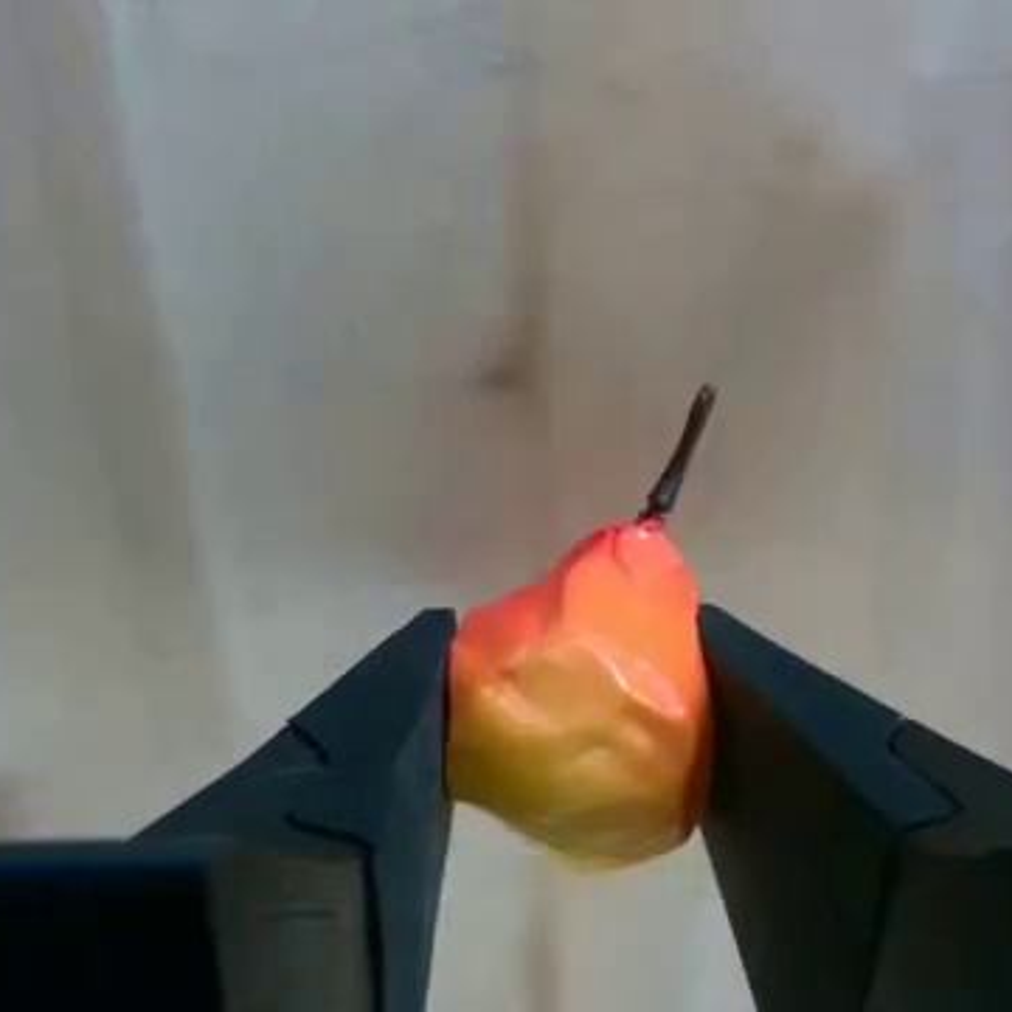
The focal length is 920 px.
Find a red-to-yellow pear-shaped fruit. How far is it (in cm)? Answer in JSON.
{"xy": [577, 698], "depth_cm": 8.4}
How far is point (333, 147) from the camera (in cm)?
10.6
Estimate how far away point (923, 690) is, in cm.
13.1
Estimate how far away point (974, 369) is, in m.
0.12
